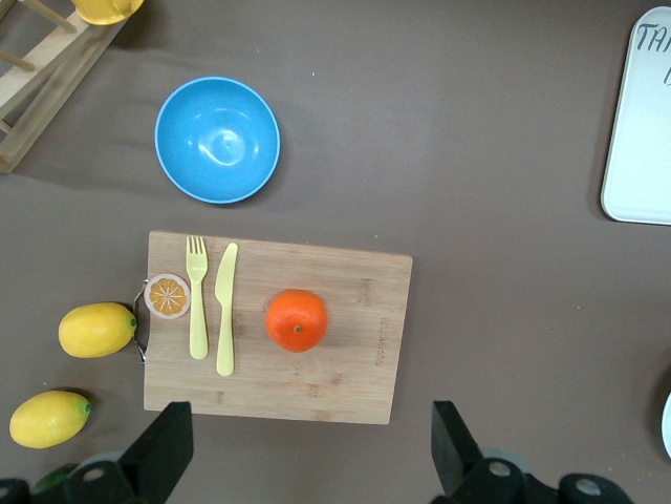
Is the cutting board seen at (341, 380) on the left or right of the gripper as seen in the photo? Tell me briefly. My answer: right.
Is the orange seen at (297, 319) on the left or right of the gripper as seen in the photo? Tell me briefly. My answer: left.
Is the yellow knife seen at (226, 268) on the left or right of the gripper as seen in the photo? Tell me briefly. My answer: left.
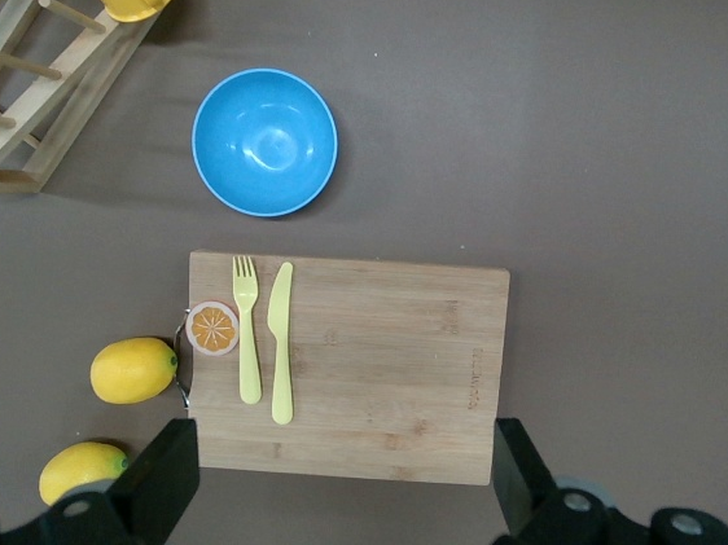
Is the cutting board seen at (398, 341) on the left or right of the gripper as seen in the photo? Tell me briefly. My answer: right.
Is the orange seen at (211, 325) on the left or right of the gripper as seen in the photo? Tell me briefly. My answer: left.
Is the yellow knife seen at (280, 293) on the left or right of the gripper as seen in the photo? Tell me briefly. My answer: left.
